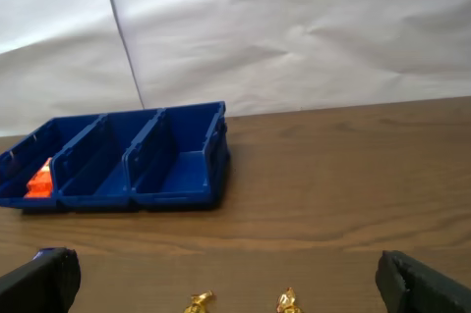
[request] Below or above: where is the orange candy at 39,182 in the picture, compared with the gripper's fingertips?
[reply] The orange candy at 39,182 appears above the gripper's fingertips in the picture.
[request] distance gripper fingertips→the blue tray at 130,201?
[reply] Estimated at 31.5 cm.
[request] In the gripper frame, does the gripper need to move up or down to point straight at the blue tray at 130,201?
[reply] To aim directly at the blue tray at 130,201, the end effector must shift, in its own frame, down.
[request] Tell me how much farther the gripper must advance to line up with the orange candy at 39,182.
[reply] 27.6 cm along the approach axis.
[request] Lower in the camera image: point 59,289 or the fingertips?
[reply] In the camera image, point 59,289 appears lower than the fingertips.
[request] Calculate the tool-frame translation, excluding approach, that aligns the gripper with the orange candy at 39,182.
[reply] Move the gripper 25.9 cm left and 16.2 cm down.
